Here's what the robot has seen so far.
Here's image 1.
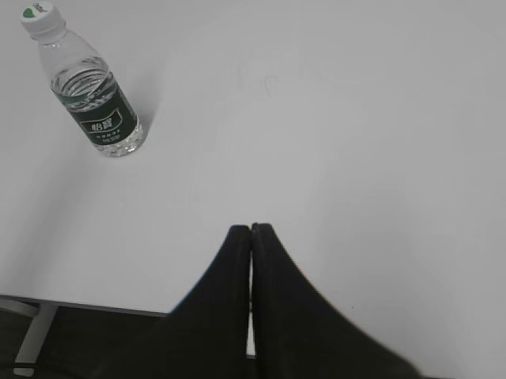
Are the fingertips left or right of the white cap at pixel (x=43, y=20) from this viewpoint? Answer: right
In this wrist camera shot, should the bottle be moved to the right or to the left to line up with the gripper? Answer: right
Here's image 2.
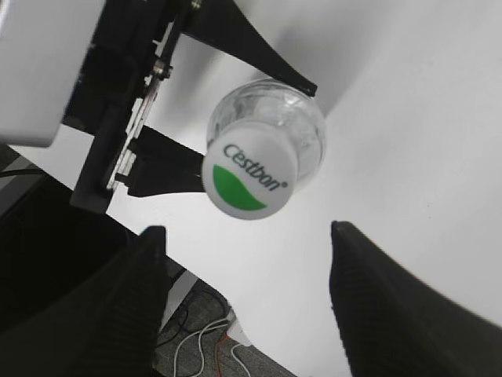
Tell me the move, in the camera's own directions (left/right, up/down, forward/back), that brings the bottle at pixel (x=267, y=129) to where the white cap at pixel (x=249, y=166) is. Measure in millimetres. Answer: left: 6 mm, down: 13 mm, forward: 0 mm
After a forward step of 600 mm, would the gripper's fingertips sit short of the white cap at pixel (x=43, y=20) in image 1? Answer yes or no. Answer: no
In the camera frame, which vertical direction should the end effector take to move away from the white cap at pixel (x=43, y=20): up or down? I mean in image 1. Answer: down
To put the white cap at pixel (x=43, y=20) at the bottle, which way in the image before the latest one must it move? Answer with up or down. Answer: down
